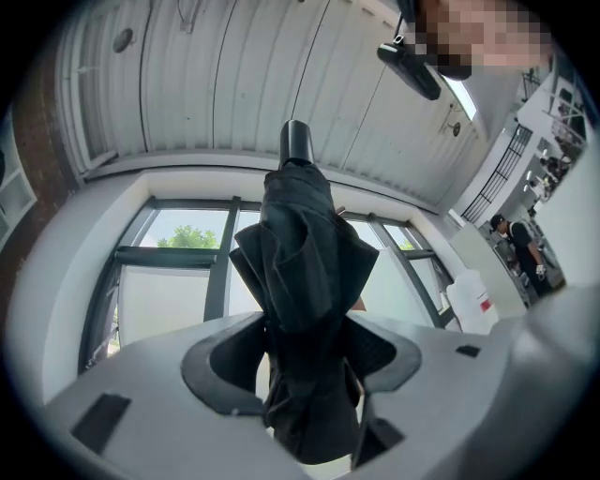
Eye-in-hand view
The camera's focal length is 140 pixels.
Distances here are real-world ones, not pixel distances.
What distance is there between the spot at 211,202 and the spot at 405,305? 2.1 m
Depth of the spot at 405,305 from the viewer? 1.0 m
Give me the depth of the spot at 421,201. 2.1 m
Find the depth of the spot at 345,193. 1.6 m
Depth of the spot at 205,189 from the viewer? 1.2 m
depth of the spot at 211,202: 1.3 m
